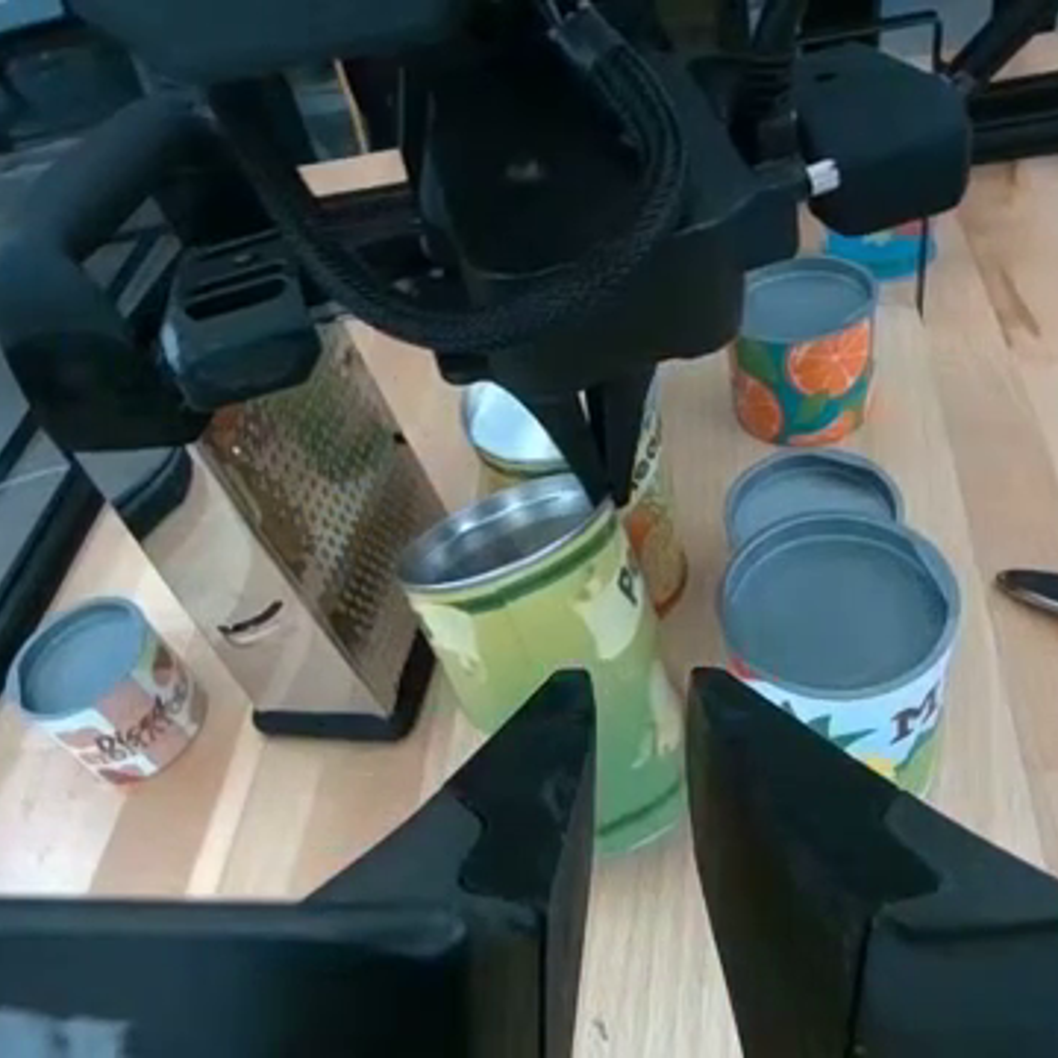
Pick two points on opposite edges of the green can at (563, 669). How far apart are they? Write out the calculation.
Actual span ~ 6.2 cm
Endpoints: (466, 714), (658, 627)
Span in pixels = sqrt((658 - 466)**2 + (714 - 627)**2) = 211 px
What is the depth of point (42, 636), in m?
0.425
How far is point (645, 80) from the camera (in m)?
0.162
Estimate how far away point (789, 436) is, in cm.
41.5
